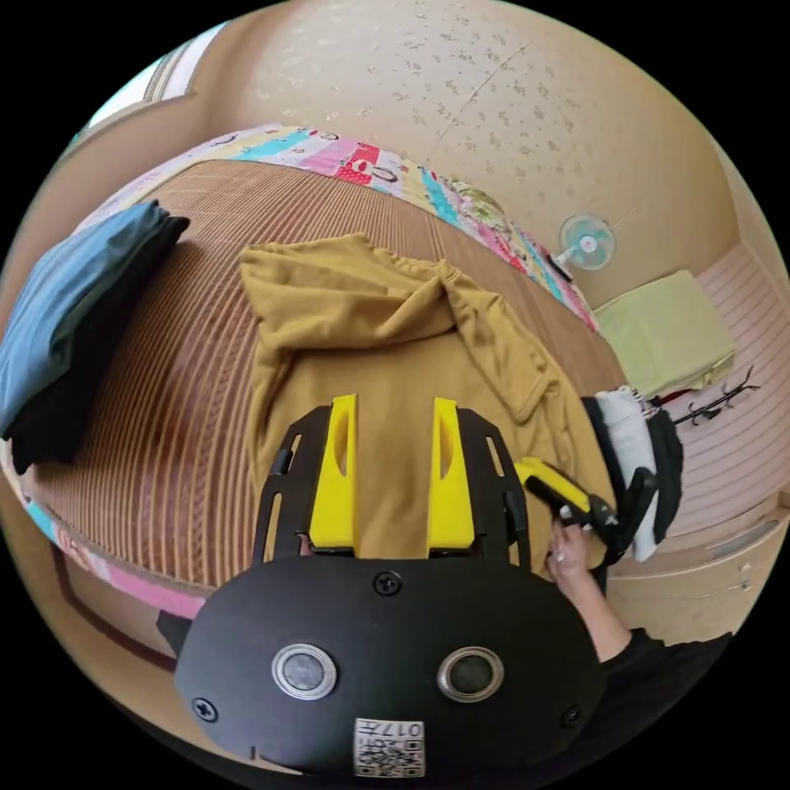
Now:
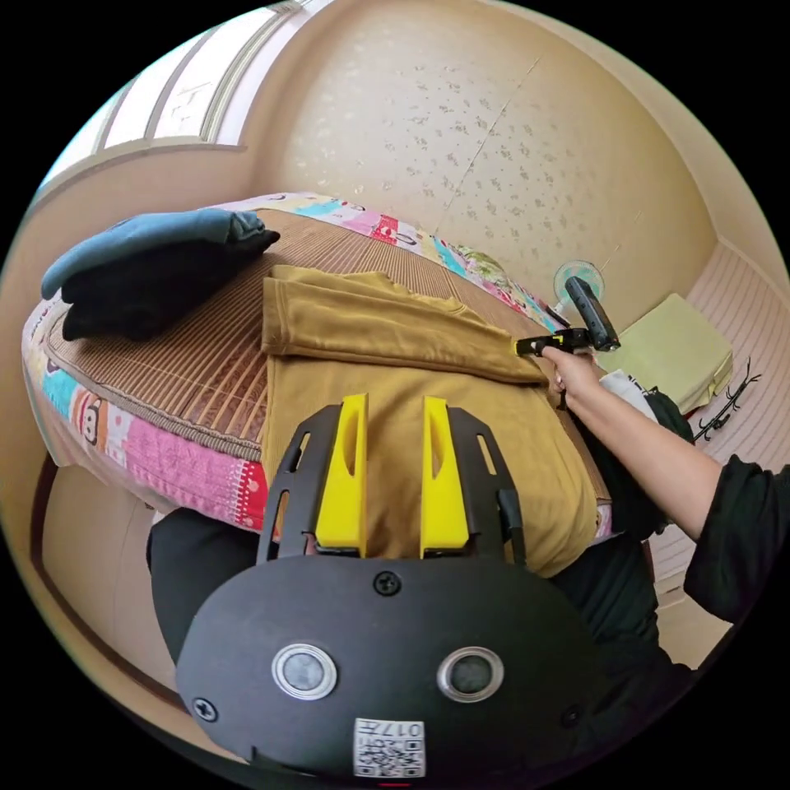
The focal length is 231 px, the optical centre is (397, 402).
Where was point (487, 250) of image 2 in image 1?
[486, 187]
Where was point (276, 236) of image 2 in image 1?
[184, 223]
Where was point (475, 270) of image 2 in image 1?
[470, 211]
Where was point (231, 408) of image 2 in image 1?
[166, 549]
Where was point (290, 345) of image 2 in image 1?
moved
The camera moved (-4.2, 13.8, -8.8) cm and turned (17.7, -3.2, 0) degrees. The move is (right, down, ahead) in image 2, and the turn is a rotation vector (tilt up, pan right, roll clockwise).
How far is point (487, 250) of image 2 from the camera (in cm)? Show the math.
Same point in image 1: (486, 187)
Lens distortion: too large to triangulate
Estimated depth ≈ 130.8 cm
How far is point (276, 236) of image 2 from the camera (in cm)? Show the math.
Same point in image 1: (184, 223)
Lens distortion: too large to triangulate
Estimated depth ≈ 33.7 cm
